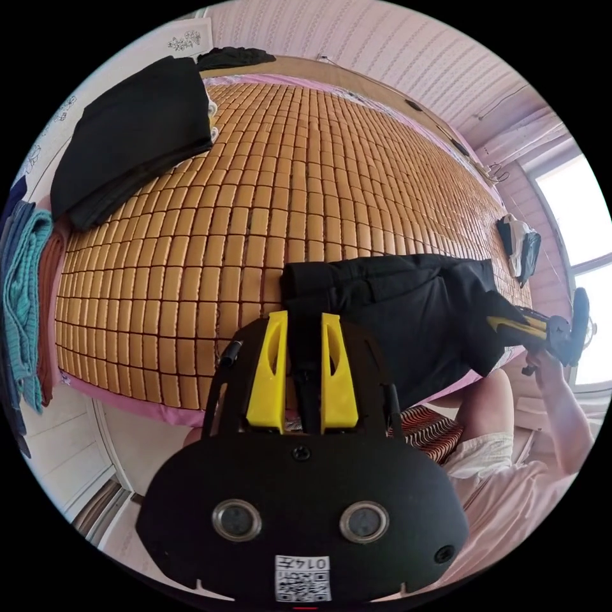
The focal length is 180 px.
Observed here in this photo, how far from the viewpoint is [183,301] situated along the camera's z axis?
0.605 ft

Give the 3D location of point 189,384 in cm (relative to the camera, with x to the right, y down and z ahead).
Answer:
(-14.0, 8.4, 17.5)

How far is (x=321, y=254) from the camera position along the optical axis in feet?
0.763

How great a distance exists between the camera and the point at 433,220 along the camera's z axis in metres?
0.329

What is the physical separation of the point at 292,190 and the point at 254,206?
2.58 inches

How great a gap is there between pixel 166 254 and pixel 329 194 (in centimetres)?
25.3

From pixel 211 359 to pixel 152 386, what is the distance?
94 mm

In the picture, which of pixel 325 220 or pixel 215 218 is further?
pixel 325 220

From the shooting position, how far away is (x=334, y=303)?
0.195 m

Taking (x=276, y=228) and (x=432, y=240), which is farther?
(x=432, y=240)

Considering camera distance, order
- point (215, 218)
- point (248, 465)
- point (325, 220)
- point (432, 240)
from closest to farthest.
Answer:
point (248, 465) < point (215, 218) < point (325, 220) < point (432, 240)

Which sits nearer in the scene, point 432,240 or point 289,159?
point 289,159

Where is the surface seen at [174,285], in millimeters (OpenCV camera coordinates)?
(-161, -32, 181)

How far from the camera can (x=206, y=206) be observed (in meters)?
0.198

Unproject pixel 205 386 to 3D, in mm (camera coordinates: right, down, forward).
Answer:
(-119, 86, 179)

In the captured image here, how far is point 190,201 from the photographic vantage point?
0.193 m

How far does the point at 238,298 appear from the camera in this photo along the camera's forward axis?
0.657 ft

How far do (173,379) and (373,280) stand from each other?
0.272 meters

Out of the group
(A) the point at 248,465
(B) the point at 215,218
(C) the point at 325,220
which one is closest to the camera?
(A) the point at 248,465

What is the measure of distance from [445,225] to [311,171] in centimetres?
35.5

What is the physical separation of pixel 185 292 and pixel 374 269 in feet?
0.782

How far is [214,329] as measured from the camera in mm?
189

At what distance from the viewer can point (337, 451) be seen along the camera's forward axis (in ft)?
0.152
